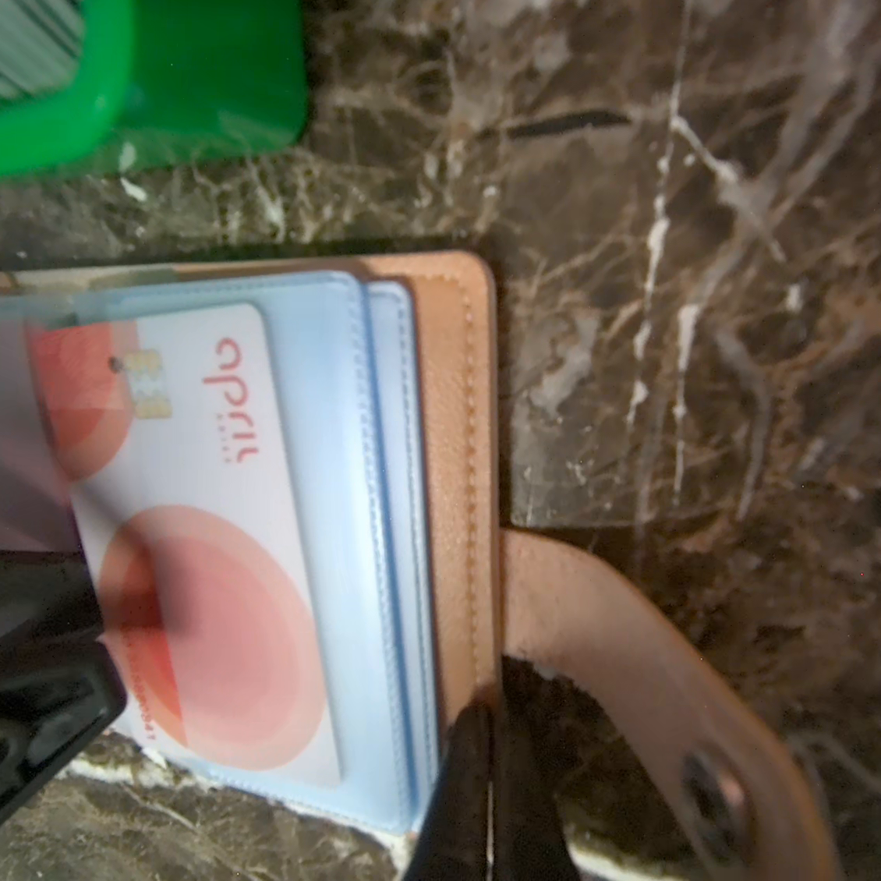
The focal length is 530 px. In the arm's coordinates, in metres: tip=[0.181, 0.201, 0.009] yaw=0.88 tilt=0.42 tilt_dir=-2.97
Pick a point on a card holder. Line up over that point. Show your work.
Card holder: pixel (459, 430)
Going straight down, the gripper lands at: (491, 716)
Offset right in the image ≈ -0.003 m
Offset up in the image ≈ 0.052 m
Image right, in the arm's axes = (cos(yaw), sin(yaw)) = (cos(0.88), sin(0.88)) = (0.637, 0.771)
Image up, in the arm's axes = (-sin(yaw), cos(yaw)) = (-0.771, 0.637)
Move = offset right × image right + offset up × image up = -0.003 × (0.637, 0.771) + 0.052 × (-0.771, 0.637) = (-0.042, 0.031) m
New position = tip + move = (0.181, 0.201) + (-0.042, 0.031) = (0.139, 0.232) m
Length of the move = √((-0.042)² + 0.031²) = 0.052 m
Lined up before the move (within 0.02 m)? 0.052 ≥ 0.02, so no
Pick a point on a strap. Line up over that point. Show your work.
Strap: pixel (617, 635)
Going straight down, the gripper lands at: (491, 716)
Offset right in the image ≈ 0.022 m
Offset up in the image ≈ 0.023 m
Image right, in the arm's axes = (cos(yaw), sin(yaw)) = (cos(0.88), sin(0.88)) = (0.637, 0.771)
Image up, in the arm's axes = (-sin(yaw), cos(yaw)) = (-0.771, 0.637)
Move = offset right × image right + offset up × image up = 0.022 × (0.637, 0.771) + 0.023 × (-0.771, 0.637) = (-0.004, 0.032) m
New position = tip + move = (0.181, 0.201) + (-0.004, 0.032) = (0.177, 0.233) m
Length of the move = √((-0.004)² + 0.032²) = 0.032 m
Lined up before the move (within 0.02 m)? 0.032 ≥ 0.02, so no
